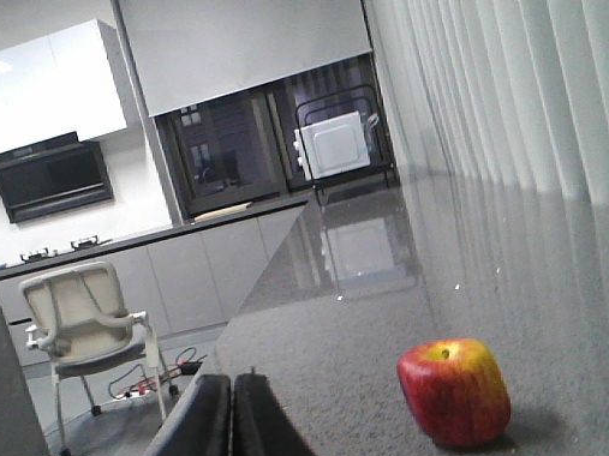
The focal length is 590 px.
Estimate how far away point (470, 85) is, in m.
1.813
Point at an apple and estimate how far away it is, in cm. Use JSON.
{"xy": [454, 389], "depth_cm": 38.1}
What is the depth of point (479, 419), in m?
0.382
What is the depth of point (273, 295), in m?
1.067
